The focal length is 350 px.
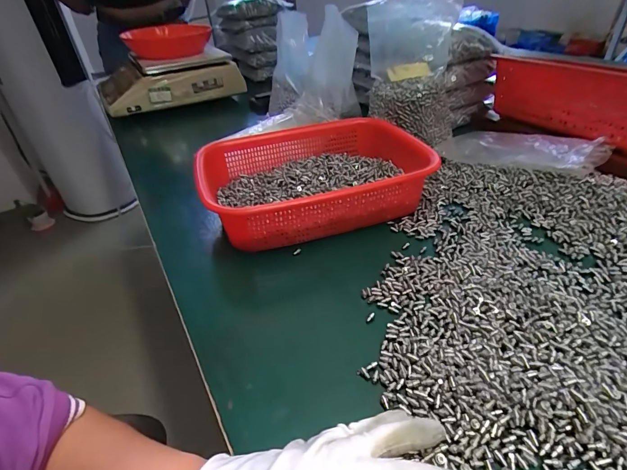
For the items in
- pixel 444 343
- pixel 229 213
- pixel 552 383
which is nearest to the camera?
pixel 552 383

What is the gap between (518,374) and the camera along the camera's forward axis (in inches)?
10.36

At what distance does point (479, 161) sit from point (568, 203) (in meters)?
0.131

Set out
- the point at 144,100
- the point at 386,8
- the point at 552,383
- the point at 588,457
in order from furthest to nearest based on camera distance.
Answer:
1. the point at 144,100
2. the point at 386,8
3. the point at 552,383
4. the point at 588,457

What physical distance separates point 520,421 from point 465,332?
0.077 m

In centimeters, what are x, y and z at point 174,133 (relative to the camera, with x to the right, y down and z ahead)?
(-37.3, -27.2, 95.1)

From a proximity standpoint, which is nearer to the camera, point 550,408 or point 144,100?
point 550,408

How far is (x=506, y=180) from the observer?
48.2cm

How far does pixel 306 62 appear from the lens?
2.507ft

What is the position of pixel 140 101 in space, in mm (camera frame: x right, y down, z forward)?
(-444, -342, 909)

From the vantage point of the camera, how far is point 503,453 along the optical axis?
229 mm

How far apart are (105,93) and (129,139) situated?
0.246 m

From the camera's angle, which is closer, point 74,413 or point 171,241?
point 74,413

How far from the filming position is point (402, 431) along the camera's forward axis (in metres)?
0.215

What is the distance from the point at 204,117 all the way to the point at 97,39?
155.8 cm

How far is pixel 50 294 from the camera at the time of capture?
2.011 m

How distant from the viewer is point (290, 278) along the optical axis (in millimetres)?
416

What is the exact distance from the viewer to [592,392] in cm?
24.7

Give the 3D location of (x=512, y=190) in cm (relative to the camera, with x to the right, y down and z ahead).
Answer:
(26.4, -6.0, 47.1)

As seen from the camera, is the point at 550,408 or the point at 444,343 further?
the point at 444,343

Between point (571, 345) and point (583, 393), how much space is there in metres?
0.049

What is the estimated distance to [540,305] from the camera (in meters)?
0.317

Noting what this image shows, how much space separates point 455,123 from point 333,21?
0.928 ft
